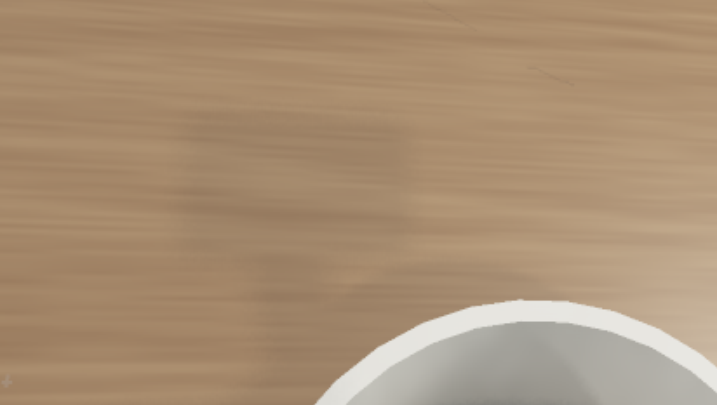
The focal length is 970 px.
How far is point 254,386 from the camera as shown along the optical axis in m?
0.214

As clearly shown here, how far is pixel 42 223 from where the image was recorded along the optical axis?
223mm

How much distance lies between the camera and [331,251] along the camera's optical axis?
8.90 inches

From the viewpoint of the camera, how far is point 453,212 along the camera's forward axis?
0.232 m

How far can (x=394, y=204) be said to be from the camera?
0.232 metres

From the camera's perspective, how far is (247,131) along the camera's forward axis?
23.5 cm

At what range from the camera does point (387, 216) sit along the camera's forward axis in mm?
230

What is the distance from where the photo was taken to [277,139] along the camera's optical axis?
0.770ft

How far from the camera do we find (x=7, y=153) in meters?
0.228

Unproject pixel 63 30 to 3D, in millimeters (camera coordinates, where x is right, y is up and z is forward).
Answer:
(-68, 40, 240)
